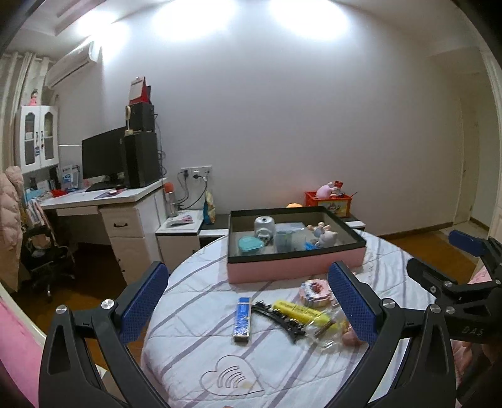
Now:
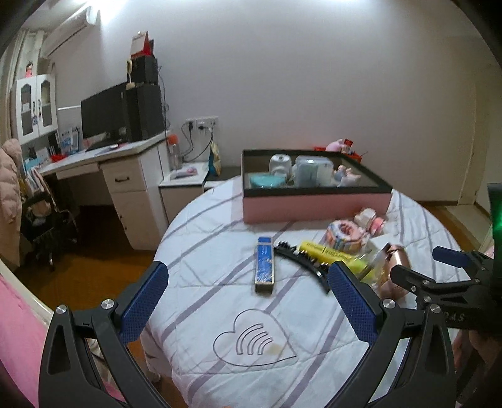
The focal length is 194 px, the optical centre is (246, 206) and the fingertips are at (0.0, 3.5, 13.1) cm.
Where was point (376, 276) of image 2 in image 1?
[339, 327]
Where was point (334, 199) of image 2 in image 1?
[309, 260]
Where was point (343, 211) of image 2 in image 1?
[318, 269]
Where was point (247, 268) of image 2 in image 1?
[229, 323]
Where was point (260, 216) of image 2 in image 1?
[243, 278]
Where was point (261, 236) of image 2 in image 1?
[242, 296]
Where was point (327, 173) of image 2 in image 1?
[302, 238]
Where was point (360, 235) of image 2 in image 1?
[329, 292]
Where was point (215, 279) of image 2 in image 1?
[203, 331]
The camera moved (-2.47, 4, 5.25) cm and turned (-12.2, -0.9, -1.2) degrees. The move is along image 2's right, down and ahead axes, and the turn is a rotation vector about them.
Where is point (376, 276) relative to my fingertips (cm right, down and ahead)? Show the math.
Match in image 1: (339, 327)
Lens distortion: too large to triangulate
Depth by eye: about 17.2 cm
Right of the camera: about 14.6 cm
Down from the camera: about 7.8 cm
Offset = (right, down, depth) - fingertips = (14.6, 7.8, 17.2) - (0.0, 3.5, 13.1) = (14.6, 4.3, 4.1) cm
Between the fingers? no
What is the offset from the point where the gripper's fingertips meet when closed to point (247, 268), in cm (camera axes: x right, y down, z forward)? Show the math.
Match in image 1: (229, 323)
Lens distortion: too large to triangulate
Depth by eye: about 21.9 cm
Right of the camera: about 0.1 cm
Down from the camera: about 7.3 cm
Offset = (right, down, depth) - fingertips = (0.1, 7.3, 21.9) - (0.0, 3.5, 13.1) = (0.1, 3.8, 8.8) cm
Between the fingers? no
